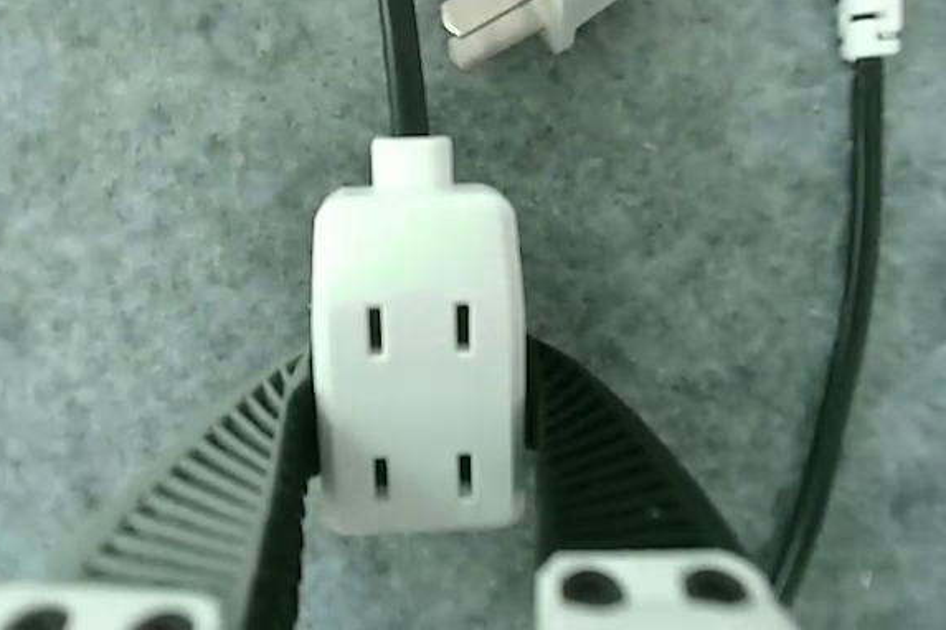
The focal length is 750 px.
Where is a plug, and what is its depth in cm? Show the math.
Location: (418, 324)
Edge pixels: (418, 139), (418, 530)
Apparent size = 530 - 139 = 391 px
Real size ~ 4.9 cm
Distance from the camera = focal length * real size / apparent size = 750 * 4.9 / 391 = 9.4 cm
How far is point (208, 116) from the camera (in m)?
0.11
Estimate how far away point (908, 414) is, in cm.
12.4
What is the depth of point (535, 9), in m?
0.10
